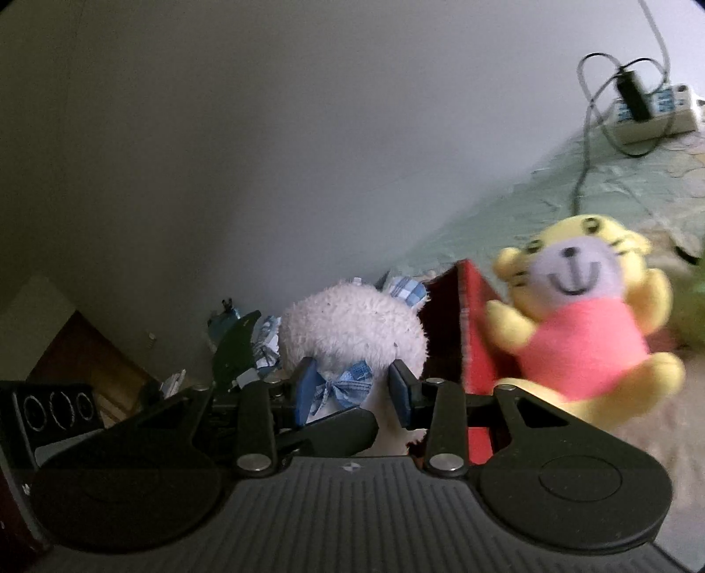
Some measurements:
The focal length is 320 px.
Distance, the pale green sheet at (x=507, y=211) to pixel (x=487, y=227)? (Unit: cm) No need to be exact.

5 centimetres

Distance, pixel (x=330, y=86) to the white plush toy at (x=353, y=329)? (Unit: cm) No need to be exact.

56 centimetres

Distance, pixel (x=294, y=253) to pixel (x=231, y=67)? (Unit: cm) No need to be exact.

50 centimetres

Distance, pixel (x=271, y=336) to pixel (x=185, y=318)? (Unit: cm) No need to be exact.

68 centimetres

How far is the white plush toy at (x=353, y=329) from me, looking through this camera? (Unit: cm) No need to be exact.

14 centimetres

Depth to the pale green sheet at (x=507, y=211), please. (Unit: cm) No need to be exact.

52 centimetres

